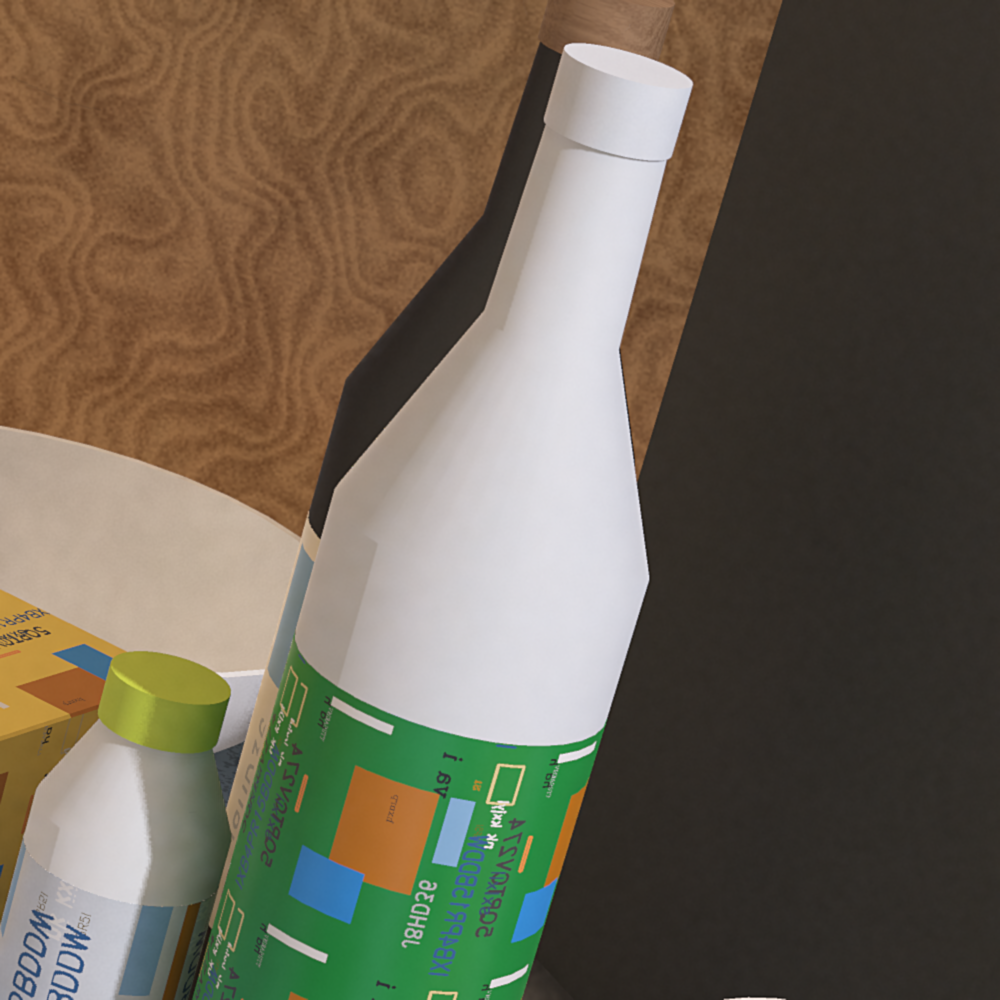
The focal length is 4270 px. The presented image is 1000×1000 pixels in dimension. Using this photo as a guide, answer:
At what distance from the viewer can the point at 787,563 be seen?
1.146m

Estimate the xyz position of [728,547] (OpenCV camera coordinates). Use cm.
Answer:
(6.3, 1.3, 117.2)

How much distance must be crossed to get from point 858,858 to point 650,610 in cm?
12.5

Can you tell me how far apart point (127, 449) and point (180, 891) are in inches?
25.31

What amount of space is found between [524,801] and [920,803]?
146mm

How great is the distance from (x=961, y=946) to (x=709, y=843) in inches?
4.64

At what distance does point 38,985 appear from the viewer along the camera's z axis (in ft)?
3.392

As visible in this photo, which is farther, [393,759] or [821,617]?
[821,617]

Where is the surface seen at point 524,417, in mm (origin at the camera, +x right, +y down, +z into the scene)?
(6, -19, 961)

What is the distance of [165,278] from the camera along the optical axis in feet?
5.368

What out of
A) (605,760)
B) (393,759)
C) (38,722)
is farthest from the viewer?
(605,760)

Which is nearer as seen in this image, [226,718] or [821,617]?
[821,617]

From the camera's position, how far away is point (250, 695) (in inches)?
48.71

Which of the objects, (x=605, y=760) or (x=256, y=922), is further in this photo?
(x=605, y=760)

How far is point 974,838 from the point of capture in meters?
1.065

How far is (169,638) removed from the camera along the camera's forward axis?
1.357 metres

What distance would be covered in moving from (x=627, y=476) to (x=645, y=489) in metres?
0.233

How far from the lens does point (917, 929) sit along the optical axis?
108.3cm

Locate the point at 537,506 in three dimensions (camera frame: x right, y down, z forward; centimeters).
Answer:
(0.8, 0.1, 96.0)

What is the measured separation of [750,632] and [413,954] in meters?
0.206

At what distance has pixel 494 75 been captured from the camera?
160.0cm

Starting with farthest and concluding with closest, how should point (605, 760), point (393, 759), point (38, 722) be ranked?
point (605, 760), point (38, 722), point (393, 759)

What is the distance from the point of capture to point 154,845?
40.22 inches
